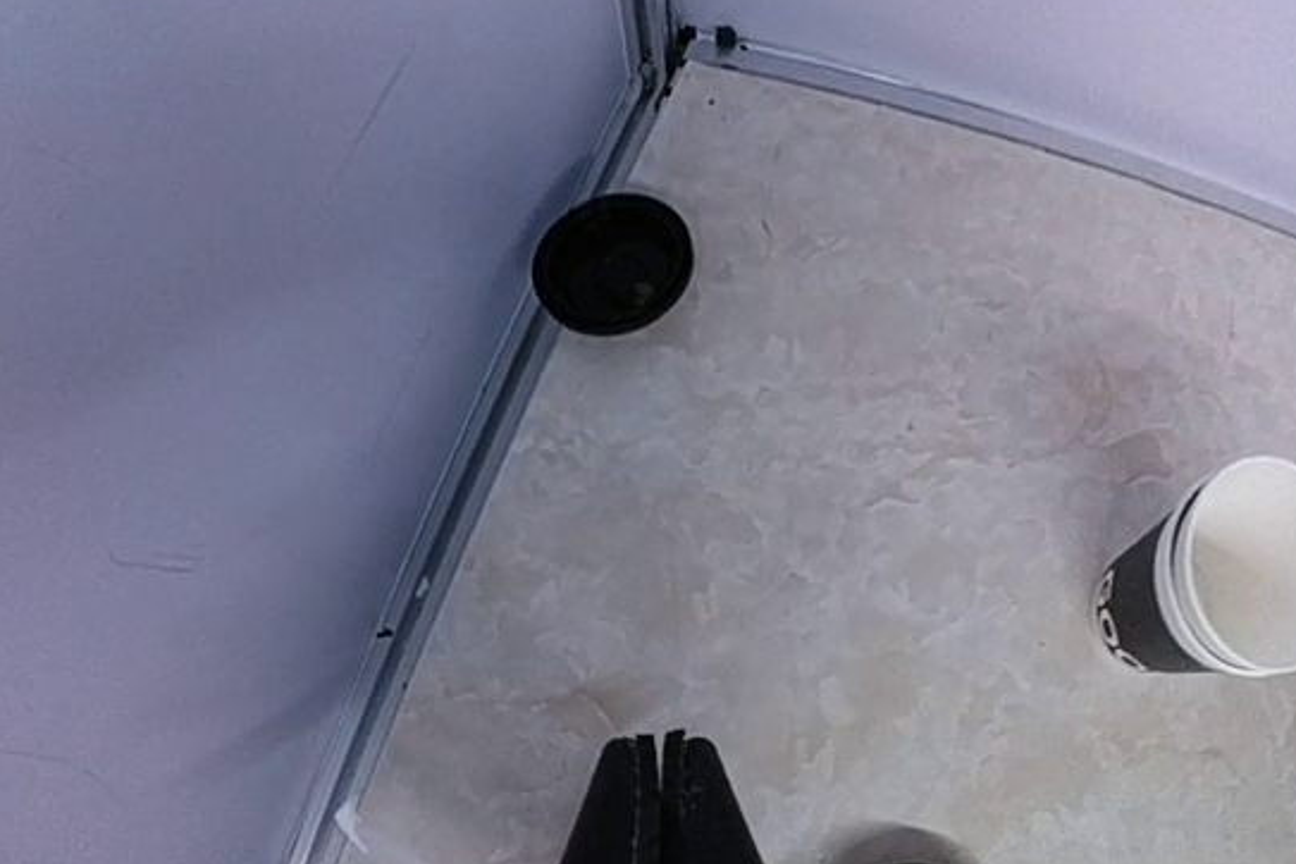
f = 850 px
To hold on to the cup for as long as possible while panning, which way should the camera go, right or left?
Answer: right
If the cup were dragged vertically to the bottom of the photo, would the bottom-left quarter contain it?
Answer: no
